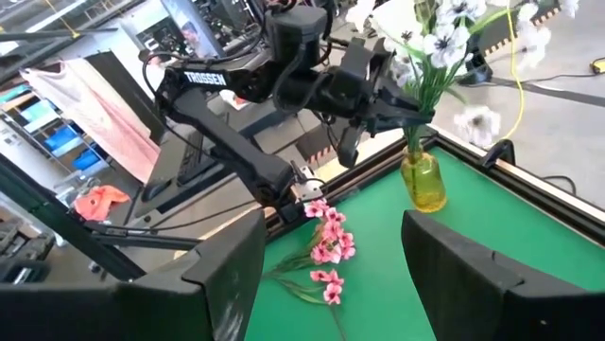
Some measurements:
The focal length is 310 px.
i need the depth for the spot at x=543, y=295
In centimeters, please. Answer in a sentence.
Relative to the camera, the spot at x=543, y=295 sits at a depth of 5.2 centimeters.

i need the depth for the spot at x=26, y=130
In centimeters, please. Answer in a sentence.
Relative to the camera, the spot at x=26, y=130 sits at a depth of 405.6 centimeters.

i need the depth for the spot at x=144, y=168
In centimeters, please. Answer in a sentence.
Relative to the camera, the spot at x=144, y=168 sits at a depth of 397.5 centimeters.

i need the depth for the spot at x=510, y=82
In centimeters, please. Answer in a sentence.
Relative to the camera, the spot at x=510, y=82 sits at a depth of 223.4 centimeters.

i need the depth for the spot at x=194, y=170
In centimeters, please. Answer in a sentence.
Relative to the camera, the spot at x=194, y=170 sits at a depth of 108.2 centimeters.

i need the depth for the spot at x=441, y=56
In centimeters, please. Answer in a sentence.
Relative to the camera, the spot at x=441, y=56 sits at a depth of 36.6 centimeters.

